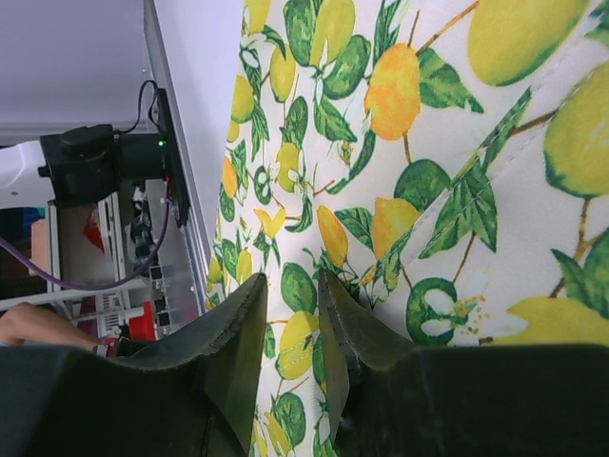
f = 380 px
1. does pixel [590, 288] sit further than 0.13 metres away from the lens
no
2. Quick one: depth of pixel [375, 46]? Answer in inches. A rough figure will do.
Its depth is about 4 inches.
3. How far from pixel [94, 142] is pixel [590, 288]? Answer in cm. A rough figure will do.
Looks like 50 centimetres.
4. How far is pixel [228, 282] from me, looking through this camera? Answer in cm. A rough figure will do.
Its depth is about 25 centimetres.
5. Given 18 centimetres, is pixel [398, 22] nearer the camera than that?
yes
